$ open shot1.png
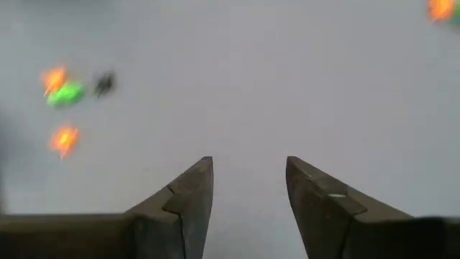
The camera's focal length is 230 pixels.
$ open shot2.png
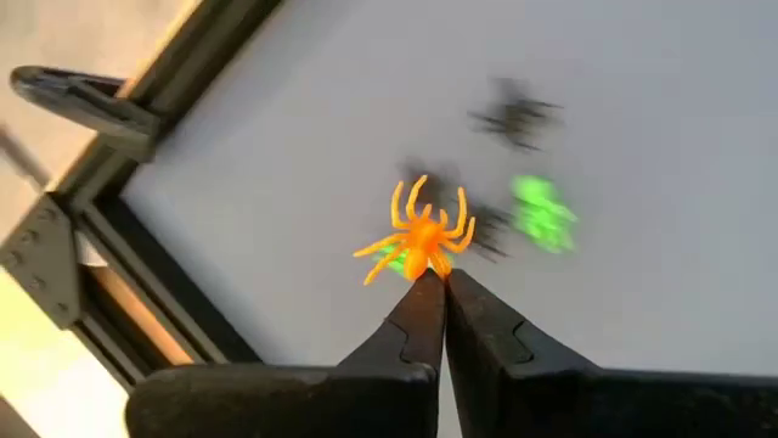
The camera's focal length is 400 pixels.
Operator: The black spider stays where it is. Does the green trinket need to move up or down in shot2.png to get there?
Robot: Up
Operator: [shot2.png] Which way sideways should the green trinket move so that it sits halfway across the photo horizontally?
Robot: Left
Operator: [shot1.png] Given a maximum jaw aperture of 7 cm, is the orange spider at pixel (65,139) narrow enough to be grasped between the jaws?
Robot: Yes
